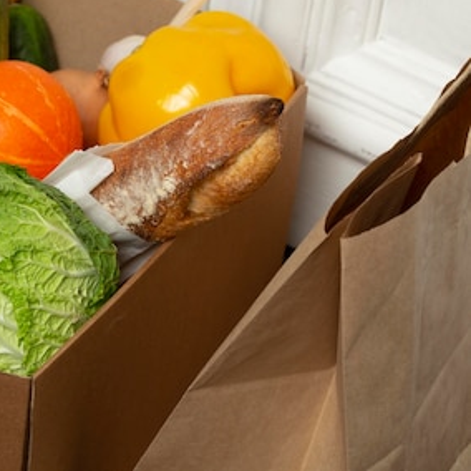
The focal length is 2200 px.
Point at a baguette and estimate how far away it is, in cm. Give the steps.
Pixel: (193, 166)
Opposite edges: (110, 213), (282, 110)
Size in pixels = √((282 − 110)² + (213 − 110)²) = 200 px
Real size ≈ 11.1 cm
Distance from the camera = focal length × real size ÷ size in pixels = 2200 × 11.1 ÷ 200 = 122.1 cm
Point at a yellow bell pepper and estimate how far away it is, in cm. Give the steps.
Pixel: (191, 73)
Opposite edges: (100, 113), (272, 43)
Size in pixels = √((272 − 100)² + (113 − 43)²) = 186 px
Real size ≈ 11.5 cm
Distance from the camera = focal length × real size ÷ size in pixels = 2200 × 11.5 ÷ 186 = 136.0 cm
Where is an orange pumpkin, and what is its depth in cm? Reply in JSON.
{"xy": [4, 120], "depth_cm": 133.9}
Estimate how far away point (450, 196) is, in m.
1.015
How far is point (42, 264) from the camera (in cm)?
119.9
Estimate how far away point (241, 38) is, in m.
1.370
